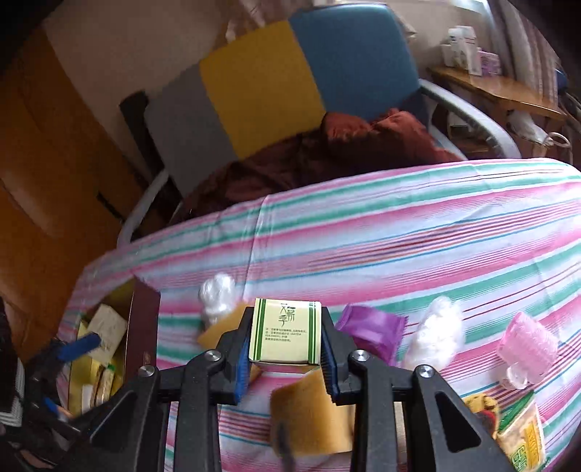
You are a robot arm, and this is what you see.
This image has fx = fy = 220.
How much farther from the camera is the white wad at (x=218, y=294) than the purple packet at (x=374, y=327)?
A. 31.5 cm B. 15.1 cm C. 7.2 cm
Answer: C.
Estimate depth: the striped tablecloth at (x=399, y=232).
A. 4.2 cm B. 7.4 cm C. 23.0 cm D. 13.1 cm
Answer: C.
Checking: how far is the spot at (x=295, y=114) from my camera right now?
A. 34.6 cm B. 67.0 cm
Answer: B.
Relative to the camera, is the spot at (x=166, y=395) nearer than the spot at (x=391, y=346)?
A. No B. Yes
Answer: B.
What distance is the spot at (x=273, y=441) from the camera at?
A. 34.5 cm B. 17.4 cm C. 12.4 cm D. 24.5 cm
Answer: C.
